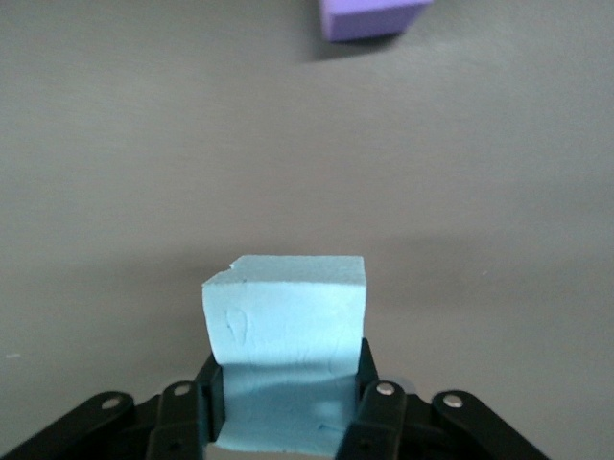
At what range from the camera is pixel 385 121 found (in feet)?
0.972

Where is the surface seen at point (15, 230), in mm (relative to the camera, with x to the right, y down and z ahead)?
(-249, -1, 312)

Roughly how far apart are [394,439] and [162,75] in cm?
29.5

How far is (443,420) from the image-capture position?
101 millimetres

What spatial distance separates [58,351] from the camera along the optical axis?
0.337 m

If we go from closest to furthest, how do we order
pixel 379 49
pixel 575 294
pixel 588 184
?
pixel 379 49
pixel 588 184
pixel 575 294

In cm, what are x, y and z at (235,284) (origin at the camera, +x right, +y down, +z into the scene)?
(-2.4, 1.7, 12.2)

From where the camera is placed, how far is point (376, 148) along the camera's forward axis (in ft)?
0.988

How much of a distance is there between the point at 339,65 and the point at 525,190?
0.609ft

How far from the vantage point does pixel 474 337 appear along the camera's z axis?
339 millimetres

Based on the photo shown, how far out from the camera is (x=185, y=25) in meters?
0.279

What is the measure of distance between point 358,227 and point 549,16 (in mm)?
217

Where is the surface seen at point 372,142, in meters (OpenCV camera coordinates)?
(0.051, -0.072, 0.300)

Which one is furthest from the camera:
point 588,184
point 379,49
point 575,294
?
point 575,294

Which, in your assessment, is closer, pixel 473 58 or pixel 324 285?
pixel 324 285

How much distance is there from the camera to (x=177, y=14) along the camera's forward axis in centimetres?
27.7

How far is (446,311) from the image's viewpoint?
0.333 m

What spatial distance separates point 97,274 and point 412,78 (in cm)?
31.0

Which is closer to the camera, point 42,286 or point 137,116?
point 137,116

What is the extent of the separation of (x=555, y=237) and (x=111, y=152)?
14.99 inches

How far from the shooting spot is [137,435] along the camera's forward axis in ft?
0.344

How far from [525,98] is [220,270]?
28.8 centimetres

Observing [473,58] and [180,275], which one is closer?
[473,58]
